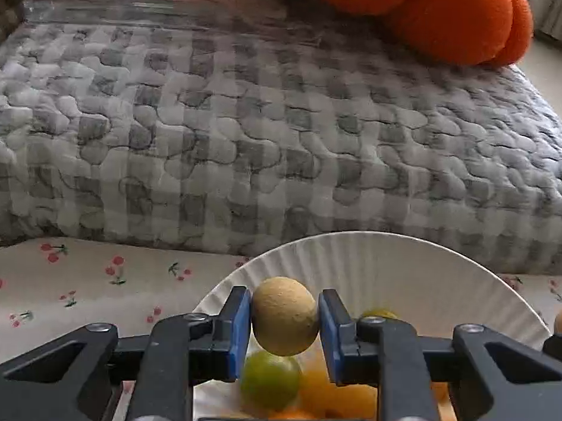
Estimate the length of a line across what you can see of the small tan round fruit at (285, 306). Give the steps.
Actual span ≈ 2.7 cm
Edge pixels: (285, 277), (285, 355)
Span in pixels = 355 − 277 = 78 px
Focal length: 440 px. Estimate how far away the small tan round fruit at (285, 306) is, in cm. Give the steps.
Depth = focal length × actual span / span in pixels = 440 × 2.7 / 78 = 15.2 cm
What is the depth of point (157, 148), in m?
0.238
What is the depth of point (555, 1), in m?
1.730
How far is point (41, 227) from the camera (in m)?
0.238
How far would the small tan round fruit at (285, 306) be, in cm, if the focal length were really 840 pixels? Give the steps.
Depth = focal length × actual span / span in pixels = 840 × 2.7 / 78 = 29.1 cm
